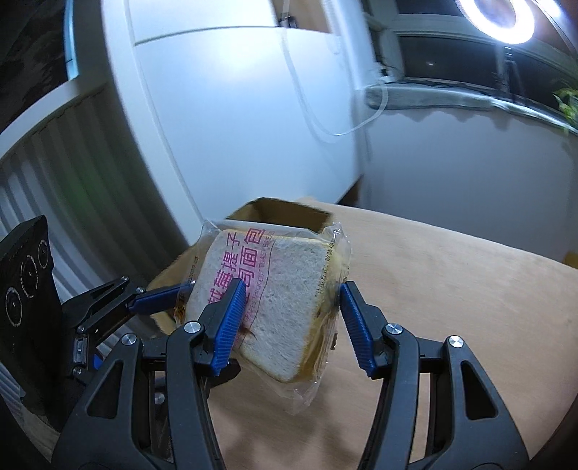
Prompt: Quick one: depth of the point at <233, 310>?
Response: 93 millimeters.

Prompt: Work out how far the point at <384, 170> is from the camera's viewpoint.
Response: 742 millimeters.

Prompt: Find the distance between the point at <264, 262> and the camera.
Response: 117 millimeters.

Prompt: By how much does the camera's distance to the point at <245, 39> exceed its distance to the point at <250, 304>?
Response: 187 millimeters.

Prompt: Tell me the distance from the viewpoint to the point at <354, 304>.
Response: 94 millimeters.

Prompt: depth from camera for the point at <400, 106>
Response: 561 millimeters.

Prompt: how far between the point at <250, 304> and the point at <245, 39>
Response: 438 millimeters.

